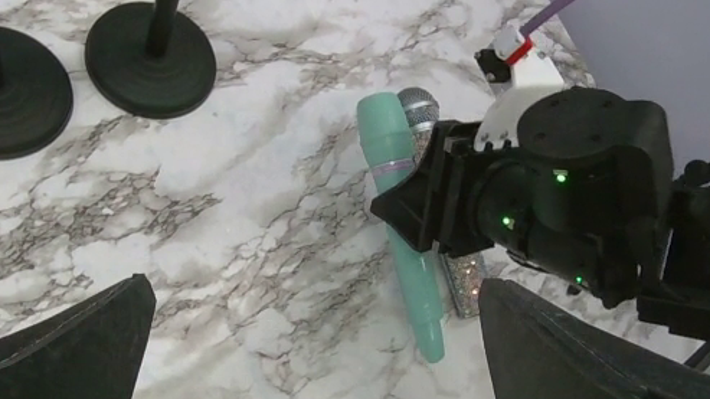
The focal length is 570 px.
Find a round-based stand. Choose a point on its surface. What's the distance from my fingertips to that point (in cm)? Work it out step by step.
Where the fingertips would meet: at (319, 294), depth ~ 14.9 cm
Round-based stand: at (153, 87), depth ~ 47.5 cm
Ahead = object depth - fingertip depth = 47.5 - 14.9 = 32.6 cm
Right of the fingertips ~ -15.4 cm
Down from the fingertips ~ -13.3 cm
Straight-line distance = sqrt(ahead**2 + right**2 + down**2) = sqrt(32.6**2 + (-15.4)**2 + (-13.3)**2) = 38.4 cm
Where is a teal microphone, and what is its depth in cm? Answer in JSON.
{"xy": [386, 137], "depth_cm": 49.8}
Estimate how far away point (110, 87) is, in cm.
46.2
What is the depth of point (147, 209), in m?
0.456
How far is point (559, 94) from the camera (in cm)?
31.1
